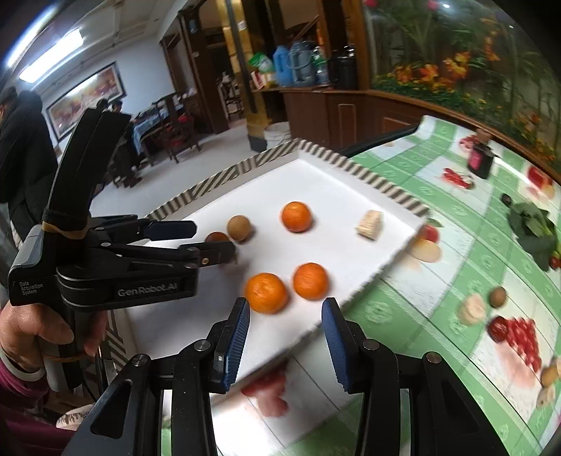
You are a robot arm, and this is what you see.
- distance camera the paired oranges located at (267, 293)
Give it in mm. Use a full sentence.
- Along the camera's viewing axis, the paired oranges located at (267, 293) is 161 mm out.
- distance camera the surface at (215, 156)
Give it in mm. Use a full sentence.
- Along the camera's viewing axis, the surface at (215, 156) is 2366 mm out.
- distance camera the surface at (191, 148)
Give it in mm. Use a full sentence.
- Along the camera's viewing axis, the surface at (191, 148) is 2813 mm out.
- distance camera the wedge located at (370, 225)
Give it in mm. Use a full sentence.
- Along the camera's viewing axis, the wedge located at (370, 225) is 195 mm out.
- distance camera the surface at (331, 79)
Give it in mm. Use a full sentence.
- Along the camera's viewing axis, the surface at (331, 79) is 1039 mm out.
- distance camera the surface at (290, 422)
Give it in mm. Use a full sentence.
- Along the camera's viewing axis, the surface at (290, 422) is 118 mm out.
